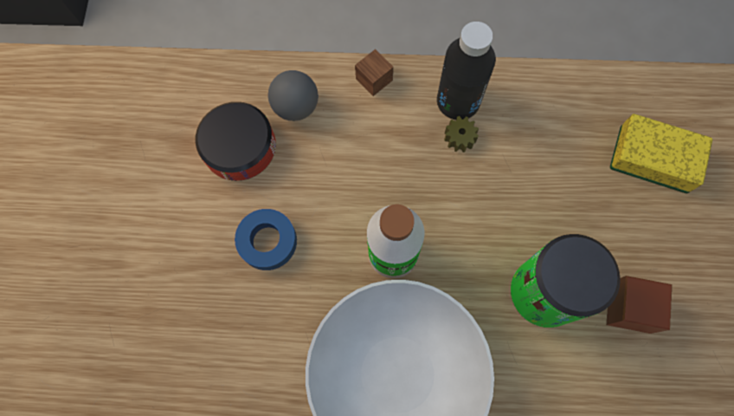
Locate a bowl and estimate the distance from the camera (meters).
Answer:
[399, 355], 0.591 meters

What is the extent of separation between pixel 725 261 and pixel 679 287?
0.196ft

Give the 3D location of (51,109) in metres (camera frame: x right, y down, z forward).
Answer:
(-0.375, -0.117, 0.685)

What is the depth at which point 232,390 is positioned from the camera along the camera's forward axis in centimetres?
58.8

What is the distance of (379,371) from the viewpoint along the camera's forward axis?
587 millimetres

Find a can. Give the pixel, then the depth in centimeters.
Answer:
(565, 282), 50.3 centimeters

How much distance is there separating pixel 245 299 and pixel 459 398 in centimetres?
24.2

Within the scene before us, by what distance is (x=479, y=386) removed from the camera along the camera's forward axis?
0.549m

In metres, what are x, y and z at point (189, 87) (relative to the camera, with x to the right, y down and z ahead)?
(-0.213, -0.145, 0.690)

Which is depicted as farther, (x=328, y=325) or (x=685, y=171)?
(x=685, y=171)

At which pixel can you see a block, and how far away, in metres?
(641,306), 0.560 metres

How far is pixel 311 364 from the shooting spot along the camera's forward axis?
54.5 cm

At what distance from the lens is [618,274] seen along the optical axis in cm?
50.6

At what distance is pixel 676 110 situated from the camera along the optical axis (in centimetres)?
66.9

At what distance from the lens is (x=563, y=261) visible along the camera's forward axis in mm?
509

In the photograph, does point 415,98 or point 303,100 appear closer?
point 303,100

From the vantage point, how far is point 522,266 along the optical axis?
22.96 inches

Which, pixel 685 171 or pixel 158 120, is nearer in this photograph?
pixel 685 171

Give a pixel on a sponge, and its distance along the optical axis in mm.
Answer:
(661,153), 617 mm

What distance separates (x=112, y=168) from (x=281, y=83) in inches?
8.74

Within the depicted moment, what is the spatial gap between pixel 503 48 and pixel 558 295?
1.331 metres
